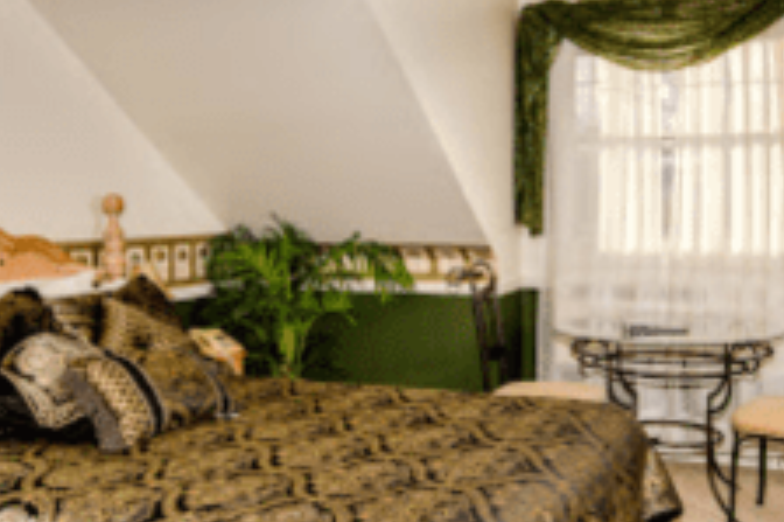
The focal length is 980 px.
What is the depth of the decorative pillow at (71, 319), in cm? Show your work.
Edges: (46, 302), (101, 302)
True size ~ 17.4 cm
Size in the image = 101 - 46 = 55 px
Depth = focal length * true size / size in the image = 980 * 17.4 / 55 = 310.0 cm
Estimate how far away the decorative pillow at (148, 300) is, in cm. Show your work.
Edges: (115, 290), (184, 324)
True size ~ 27.8 cm
Size in the image = sqrt((184 - 115)**2 + (324 - 290)**2) = 77 px
Depth = focal length * true size / size in the image = 980 * 27.8 / 77 = 353.8 cm
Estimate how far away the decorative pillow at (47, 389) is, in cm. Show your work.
Edges: (46, 331), (46, 429)
True size ~ 27.4 cm
Size in the image = 429 - 331 = 98 px
Depth = focal length * true size / size in the image = 980 * 27.4 / 98 = 274.0 cm
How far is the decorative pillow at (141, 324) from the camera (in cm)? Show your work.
Edges: (101, 322), (198, 353)
True size ~ 32.1 cm
Size in the image = sqrt((198 - 101)**2 + (353 - 322)**2) = 102 px
Depth = focal length * true size / size in the image = 980 * 32.1 / 102 = 308.4 cm
